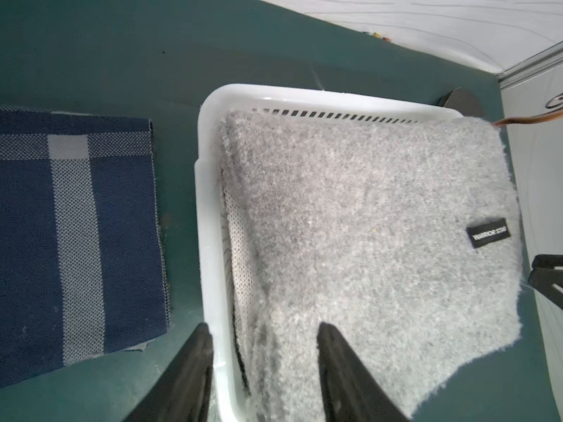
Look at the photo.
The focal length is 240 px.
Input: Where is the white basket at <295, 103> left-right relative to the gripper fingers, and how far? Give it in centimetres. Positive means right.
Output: 2.5
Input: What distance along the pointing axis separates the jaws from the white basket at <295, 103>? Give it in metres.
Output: 0.174
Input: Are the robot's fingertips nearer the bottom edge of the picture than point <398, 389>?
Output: no
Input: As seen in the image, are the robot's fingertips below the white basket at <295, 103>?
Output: yes
